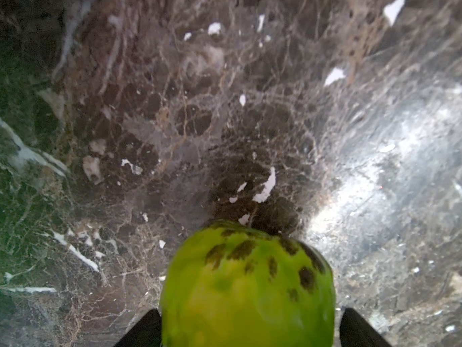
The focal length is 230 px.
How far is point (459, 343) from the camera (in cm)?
14.8
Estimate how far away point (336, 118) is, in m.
0.104
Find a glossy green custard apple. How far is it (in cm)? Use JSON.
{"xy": [249, 294], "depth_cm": 7.1}
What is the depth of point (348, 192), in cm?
11.7
